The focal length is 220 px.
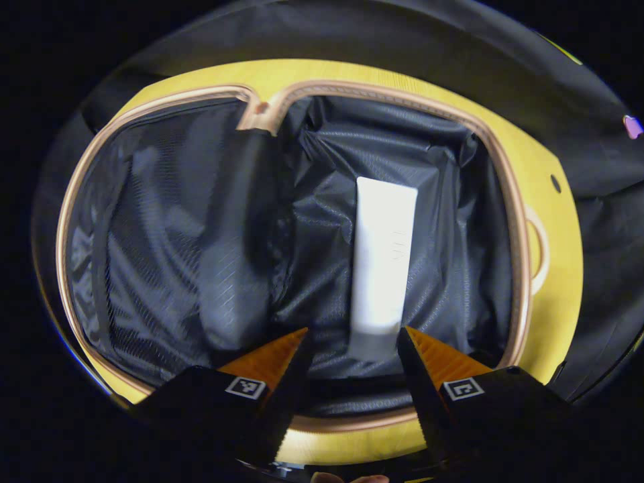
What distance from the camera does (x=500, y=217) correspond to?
0.14 meters

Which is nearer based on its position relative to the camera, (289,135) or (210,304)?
(210,304)

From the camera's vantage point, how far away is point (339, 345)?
0.512 ft

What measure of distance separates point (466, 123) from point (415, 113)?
5.9 cm

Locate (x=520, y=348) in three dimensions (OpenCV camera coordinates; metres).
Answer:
(0.167, 0.111, 0.100)

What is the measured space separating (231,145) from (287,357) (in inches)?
5.83

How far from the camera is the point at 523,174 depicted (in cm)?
24.0

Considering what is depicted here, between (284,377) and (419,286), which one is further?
(419,286)

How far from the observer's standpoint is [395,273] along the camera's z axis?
0.15m

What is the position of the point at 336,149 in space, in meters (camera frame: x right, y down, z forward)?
(0.010, -0.095, 0.178)

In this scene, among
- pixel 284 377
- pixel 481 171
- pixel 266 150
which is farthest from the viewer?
pixel 481 171

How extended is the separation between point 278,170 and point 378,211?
8.4cm

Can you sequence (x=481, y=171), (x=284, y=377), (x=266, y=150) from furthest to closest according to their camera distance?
(x=481, y=171), (x=266, y=150), (x=284, y=377)

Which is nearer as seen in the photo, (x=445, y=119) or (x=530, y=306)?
(x=530, y=306)

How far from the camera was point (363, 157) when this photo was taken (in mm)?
183

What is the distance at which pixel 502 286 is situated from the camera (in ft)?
0.45

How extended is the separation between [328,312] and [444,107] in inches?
9.41

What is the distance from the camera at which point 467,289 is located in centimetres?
17.5

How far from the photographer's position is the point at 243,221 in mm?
108

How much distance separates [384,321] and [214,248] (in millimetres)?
132

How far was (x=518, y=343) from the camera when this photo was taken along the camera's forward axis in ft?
0.34

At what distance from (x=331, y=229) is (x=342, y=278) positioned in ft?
0.14

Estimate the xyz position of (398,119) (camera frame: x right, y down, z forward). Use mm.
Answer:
(65, -133, 161)
